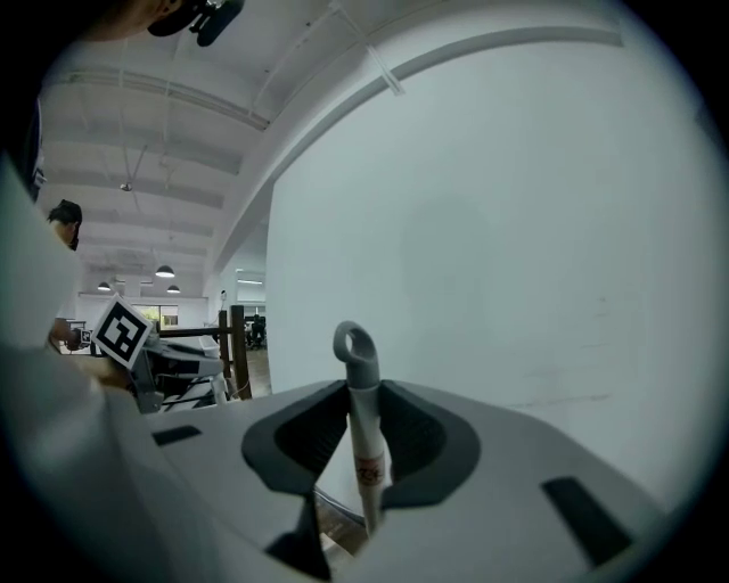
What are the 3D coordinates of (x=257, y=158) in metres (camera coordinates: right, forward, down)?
(-1.187, 1.445, -1.481)

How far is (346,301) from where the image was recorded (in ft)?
1.85

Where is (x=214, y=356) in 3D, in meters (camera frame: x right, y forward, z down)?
(-0.237, 0.211, 0.103)

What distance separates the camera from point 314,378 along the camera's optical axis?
654 mm

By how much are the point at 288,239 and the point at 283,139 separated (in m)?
0.99

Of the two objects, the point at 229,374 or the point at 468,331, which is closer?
the point at 468,331

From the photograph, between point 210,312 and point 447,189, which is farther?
point 210,312

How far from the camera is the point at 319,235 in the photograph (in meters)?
0.68

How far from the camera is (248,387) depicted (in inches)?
67.30

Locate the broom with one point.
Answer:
[365,443]

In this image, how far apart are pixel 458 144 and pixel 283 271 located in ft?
2.96

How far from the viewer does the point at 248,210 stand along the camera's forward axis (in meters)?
1.38

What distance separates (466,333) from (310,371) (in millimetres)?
614

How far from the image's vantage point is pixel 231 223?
1.79 m

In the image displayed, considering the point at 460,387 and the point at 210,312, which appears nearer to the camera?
the point at 460,387

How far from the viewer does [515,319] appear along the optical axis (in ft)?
0.94

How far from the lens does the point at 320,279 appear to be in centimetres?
65.4

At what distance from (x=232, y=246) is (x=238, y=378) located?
1785 mm
